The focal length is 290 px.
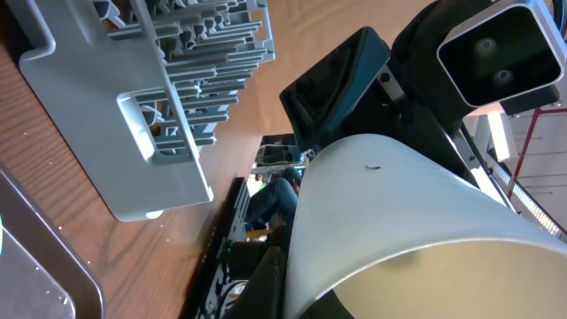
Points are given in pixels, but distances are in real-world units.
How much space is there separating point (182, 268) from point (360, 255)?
0.388 meters

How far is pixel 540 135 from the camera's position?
295.2cm

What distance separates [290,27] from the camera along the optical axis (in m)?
0.777

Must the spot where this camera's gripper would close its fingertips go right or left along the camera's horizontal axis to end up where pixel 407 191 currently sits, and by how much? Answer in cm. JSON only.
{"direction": "right", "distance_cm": 3.5}

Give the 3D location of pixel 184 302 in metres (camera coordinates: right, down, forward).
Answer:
(-0.138, 0.194, 0.390)

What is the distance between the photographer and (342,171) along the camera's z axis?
108 millimetres

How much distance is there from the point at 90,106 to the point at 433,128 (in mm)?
238

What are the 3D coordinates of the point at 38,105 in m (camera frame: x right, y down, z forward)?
(-0.184, -0.040, 0.212)

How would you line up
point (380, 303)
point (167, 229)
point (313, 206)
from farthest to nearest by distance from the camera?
point (167, 229) → point (380, 303) → point (313, 206)

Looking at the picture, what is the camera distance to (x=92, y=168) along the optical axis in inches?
9.64

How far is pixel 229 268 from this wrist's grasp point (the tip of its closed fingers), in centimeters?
39.8

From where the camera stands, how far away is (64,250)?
0.211m

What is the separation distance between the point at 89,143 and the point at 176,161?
0.070 meters

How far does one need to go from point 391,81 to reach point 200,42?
34.6cm

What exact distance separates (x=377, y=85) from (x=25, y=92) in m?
0.244

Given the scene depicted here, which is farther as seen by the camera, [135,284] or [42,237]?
[135,284]

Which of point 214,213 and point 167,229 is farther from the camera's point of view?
point 214,213

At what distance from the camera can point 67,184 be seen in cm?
23.1

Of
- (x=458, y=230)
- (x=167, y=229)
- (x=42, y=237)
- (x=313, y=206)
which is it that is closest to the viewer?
(x=458, y=230)

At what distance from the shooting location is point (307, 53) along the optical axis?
81.0cm

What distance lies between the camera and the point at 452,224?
63 mm

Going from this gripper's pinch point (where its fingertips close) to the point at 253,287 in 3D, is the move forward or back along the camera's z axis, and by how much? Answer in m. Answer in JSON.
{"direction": "back", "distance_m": 0.027}

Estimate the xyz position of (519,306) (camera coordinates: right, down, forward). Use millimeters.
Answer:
(79, 49, 96)

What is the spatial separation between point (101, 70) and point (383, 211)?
0.212 metres

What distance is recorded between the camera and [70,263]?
21.7cm

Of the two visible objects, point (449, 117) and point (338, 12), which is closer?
point (449, 117)

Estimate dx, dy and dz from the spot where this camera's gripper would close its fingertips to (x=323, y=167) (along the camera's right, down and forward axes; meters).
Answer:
(0.017, -0.030, 0.026)
